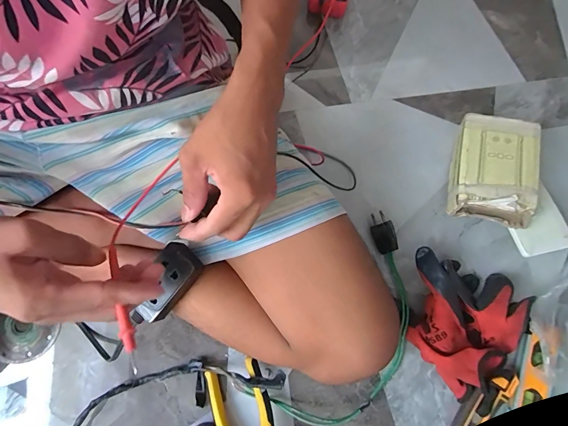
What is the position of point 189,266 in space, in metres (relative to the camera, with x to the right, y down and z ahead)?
(-0.095, 0.054, 0.333)

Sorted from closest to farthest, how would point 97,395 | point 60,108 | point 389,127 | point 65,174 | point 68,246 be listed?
point 68,246 → point 60,108 → point 65,174 → point 97,395 → point 389,127

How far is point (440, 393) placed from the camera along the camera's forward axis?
420 mm

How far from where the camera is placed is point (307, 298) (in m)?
0.307

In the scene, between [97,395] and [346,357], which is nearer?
[346,357]

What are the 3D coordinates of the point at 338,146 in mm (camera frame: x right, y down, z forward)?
(81, -98, 485)

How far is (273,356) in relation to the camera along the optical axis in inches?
13.06

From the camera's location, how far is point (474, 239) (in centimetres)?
46.2

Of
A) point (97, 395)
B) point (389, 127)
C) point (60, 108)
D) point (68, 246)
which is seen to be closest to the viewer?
point (68, 246)

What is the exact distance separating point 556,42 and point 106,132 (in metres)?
0.677

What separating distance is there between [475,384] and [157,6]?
0.499m

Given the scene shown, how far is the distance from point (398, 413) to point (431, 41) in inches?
21.55

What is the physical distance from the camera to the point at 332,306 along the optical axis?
0.996 feet

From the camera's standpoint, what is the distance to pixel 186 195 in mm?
278

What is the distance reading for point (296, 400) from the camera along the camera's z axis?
41.7 centimetres

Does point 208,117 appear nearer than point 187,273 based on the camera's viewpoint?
Yes

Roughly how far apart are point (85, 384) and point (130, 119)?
0.336 meters

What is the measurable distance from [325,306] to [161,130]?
0.233 meters

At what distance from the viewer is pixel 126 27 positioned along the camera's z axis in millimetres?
263

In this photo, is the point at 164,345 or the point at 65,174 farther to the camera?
the point at 164,345

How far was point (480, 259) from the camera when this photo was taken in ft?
1.492

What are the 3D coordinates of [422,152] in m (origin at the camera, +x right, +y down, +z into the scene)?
(0.202, -0.089, 0.480)

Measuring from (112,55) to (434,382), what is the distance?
509 mm
